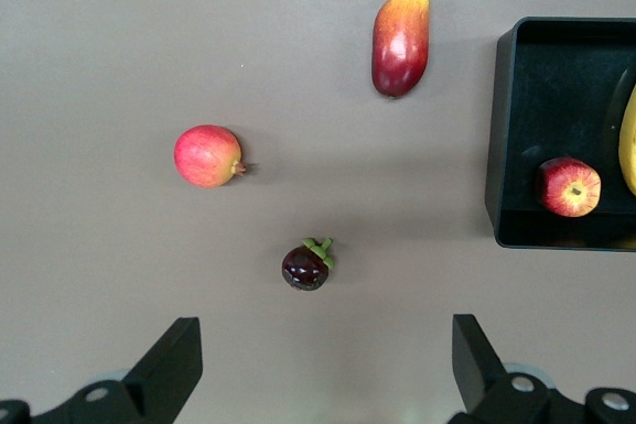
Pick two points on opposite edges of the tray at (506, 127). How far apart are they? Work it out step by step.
Physical size: about 24.2 cm
Edges: (594, 250), (596, 19)
Size in pixels = sqrt((596 - 594)^2 + (250 - 19)^2) = 231 px
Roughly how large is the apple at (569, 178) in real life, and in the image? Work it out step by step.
Physical size: about 6.9 cm
Edges: (566, 217), (571, 158)
Size in pixels = sqrt((571 - 566)^2 + (217 - 158)^2) = 59 px
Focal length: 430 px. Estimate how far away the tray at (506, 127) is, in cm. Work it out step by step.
Depth = focal length * physical size / size in pixels = 430 * 24.2 / 231 = 45.0 cm
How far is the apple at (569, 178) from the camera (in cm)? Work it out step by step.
Depth = focal length * physical size / size in pixels = 430 * 6.9 / 59 = 50.3 cm
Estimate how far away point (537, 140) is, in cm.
53.8
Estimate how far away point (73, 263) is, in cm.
62.1
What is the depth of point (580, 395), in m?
0.617
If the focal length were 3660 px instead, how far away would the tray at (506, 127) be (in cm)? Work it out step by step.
Depth = focal length * physical size / size in pixels = 3660 * 24.2 / 231 = 383.4 cm
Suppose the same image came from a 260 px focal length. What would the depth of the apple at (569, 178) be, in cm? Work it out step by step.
Depth = focal length * physical size / size in pixels = 260 * 6.9 / 59 = 30.4 cm
